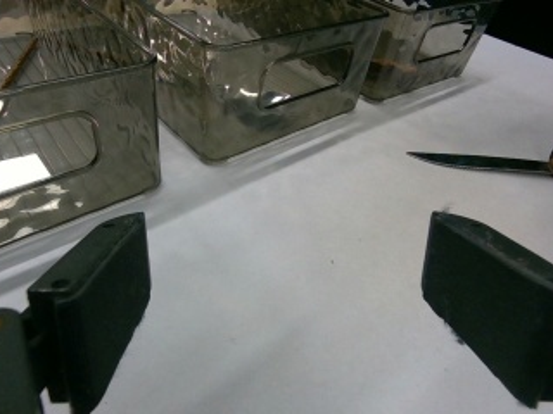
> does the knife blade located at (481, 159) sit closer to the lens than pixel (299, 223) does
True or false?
false
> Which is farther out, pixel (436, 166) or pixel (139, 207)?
pixel (436, 166)
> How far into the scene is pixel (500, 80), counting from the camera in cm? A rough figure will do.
41
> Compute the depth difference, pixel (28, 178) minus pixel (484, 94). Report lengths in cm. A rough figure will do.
-18
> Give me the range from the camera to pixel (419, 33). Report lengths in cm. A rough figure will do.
31
